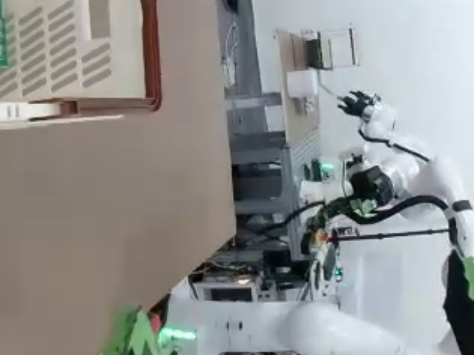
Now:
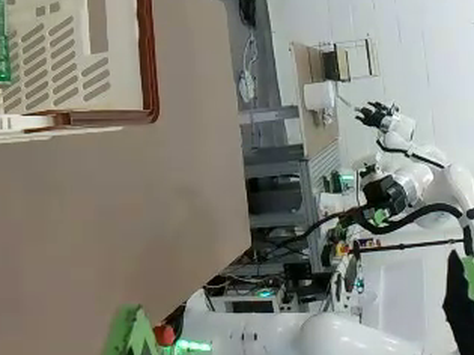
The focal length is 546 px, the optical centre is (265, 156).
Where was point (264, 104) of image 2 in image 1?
[245, 91]
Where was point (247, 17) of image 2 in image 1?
[230, 2]
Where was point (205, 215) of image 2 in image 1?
[192, 203]
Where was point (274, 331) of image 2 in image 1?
[259, 321]
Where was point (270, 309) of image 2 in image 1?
[249, 296]
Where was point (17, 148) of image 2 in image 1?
[14, 135]
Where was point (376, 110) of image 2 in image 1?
[358, 99]
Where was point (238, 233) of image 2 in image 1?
[223, 222]
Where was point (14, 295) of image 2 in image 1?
[6, 285]
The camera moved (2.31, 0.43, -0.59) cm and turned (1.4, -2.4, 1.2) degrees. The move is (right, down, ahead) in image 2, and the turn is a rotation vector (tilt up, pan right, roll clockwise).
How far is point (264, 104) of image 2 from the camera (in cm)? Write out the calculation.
Match in image 1: (245, 91)
Lens distortion: small
With the camera's turn undone = (245, 91) rotated by (-1.4, 2.4, -1.2) degrees = (267, 105)
Shift in x = 267 − 264 = 3 px, too small to triangulate
Depth ≈ 438.9 cm
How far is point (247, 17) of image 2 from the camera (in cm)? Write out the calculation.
Match in image 1: (230, 2)
Lens distortion: small
With the camera's turn undone = (230, 2) rotated by (-1.4, 2.4, -1.2) degrees = (250, 17)
Shift in x = 250 − 247 = 3 px, too small to triangulate
Depth ≈ 433.6 cm
